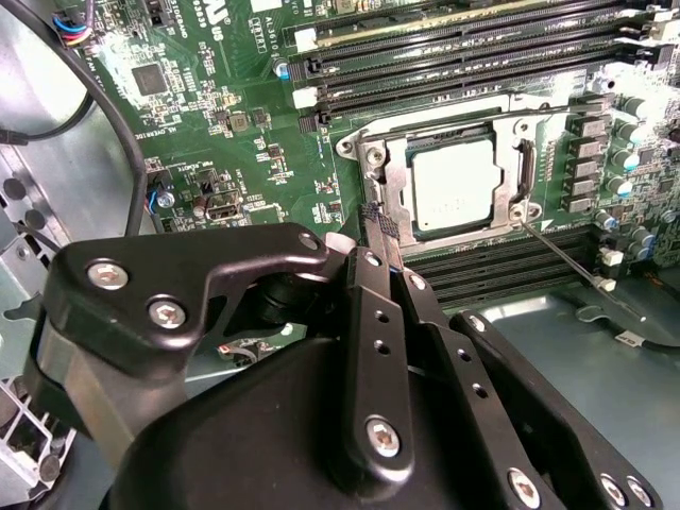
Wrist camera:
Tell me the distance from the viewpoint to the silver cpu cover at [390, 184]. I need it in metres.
0.199
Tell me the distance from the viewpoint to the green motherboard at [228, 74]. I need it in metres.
0.171
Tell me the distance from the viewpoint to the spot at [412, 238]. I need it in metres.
0.217
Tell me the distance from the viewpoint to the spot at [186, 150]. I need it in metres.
0.186
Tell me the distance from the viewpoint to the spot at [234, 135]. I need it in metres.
0.185
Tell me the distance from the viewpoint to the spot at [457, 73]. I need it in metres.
0.180
